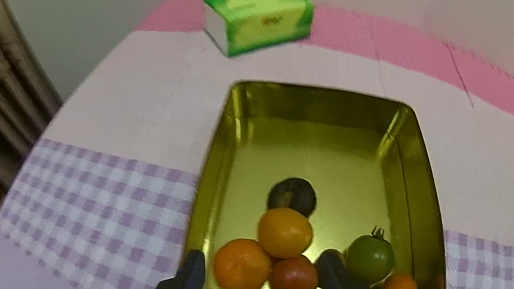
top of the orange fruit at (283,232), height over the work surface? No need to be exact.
Measured up from the work surface, the highest point of the orange fruit at (283,232) is at 4 centimetres.

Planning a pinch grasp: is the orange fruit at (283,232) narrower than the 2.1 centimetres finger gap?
No.

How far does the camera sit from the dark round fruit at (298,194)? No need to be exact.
As far as I can tell, the dark round fruit at (298,194) is 20 centimetres from the camera.

